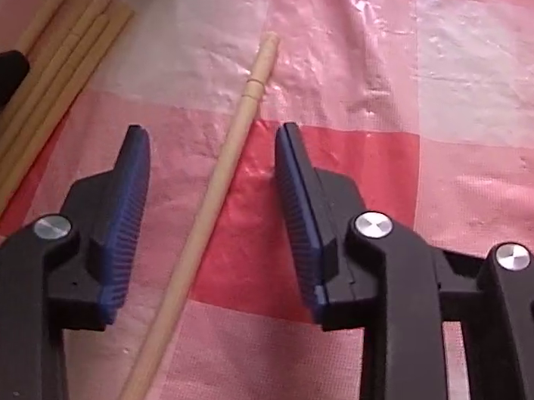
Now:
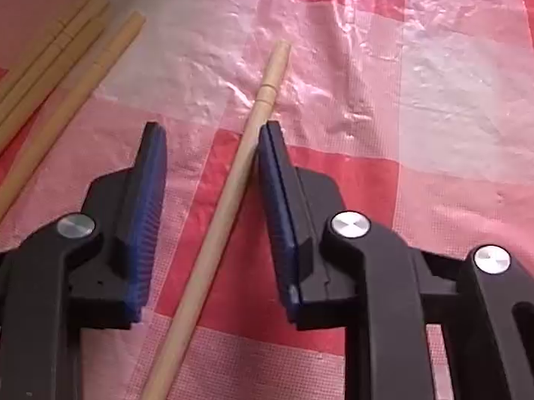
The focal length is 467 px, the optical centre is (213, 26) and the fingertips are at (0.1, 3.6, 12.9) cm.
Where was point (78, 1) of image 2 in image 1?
[87, 5]
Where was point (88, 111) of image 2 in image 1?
[115, 111]
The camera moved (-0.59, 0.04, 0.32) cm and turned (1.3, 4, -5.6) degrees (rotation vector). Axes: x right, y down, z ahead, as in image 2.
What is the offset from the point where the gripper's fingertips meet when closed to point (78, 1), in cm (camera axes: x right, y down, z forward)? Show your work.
In image 1: (87, 5)
Lens distortion: too large to triangulate
Depth by eye ~ 16.8 cm
Right of the camera = (x - centre x) * depth / focal length = (78 - 213) * 16.8 / 467 = -4.9 cm
Down from the camera = (y - centre y) * depth / focal length = (1 - 26) * 16.8 / 467 = -0.9 cm
From the fingertips = (right, down, depth) - fingertips = (-4.9, -0.9, 16.8) - (0.1, 3.6, 12.9) = (-5.0, -4.5, 3.9) cm
Between the fingers? no
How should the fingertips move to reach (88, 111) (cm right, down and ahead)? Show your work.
In image 1: (115, 111)
Lens distortion: small
Corrected for the turn = (115, 111) rotated by (-1.3, -4, 5.6) degrees = (71, 112)
Parallax in x = 71 - 88 = -17 px
Pixels from centre = 71 - 213 = -142 px
Depth = (focal length * move right - pixels from centre * move ahead) / parallax = (467 * (-0.59) - (-142) * 0.32) / (-17) = (-275.53 - (-45.44)) / (-17) = -230.09 / (-17) = 13.5 cm
Right of the camera ~ -3.8 cm
Down from the camera ~ 2.6 cm
From the fingertips = (right, down, depth) - fingertips = (-3.8, 2.6, 13.5) - (0.1, 3.6, 12.9) = (-3.9, -1.0, 0.6) cm
Between the fingers? maybe
